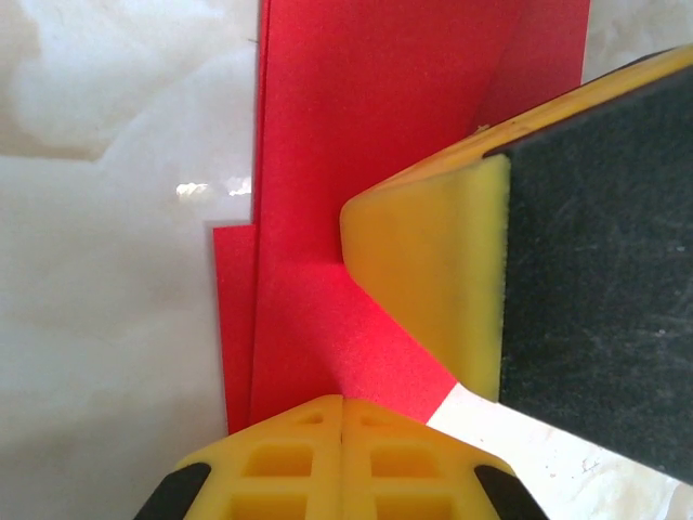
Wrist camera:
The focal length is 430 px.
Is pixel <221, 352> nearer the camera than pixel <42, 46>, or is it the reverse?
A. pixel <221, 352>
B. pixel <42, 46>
B.

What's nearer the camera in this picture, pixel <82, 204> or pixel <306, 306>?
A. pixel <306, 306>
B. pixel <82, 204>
B.

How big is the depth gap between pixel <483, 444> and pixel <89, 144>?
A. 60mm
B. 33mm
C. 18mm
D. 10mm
A.

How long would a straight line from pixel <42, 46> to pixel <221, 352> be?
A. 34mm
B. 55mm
B.

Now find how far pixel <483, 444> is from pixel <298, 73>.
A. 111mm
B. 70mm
A.

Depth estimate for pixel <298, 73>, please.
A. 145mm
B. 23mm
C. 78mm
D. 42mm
C.

